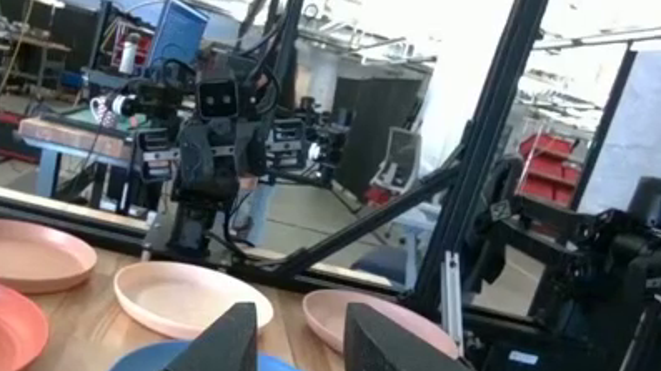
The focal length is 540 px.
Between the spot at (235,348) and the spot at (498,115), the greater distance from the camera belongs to the spot at (498,115).
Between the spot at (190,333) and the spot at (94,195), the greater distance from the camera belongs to the spot at (94,195).
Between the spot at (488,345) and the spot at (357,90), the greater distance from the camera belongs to the spot at (357,90).
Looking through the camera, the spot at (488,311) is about 0.907 m away.
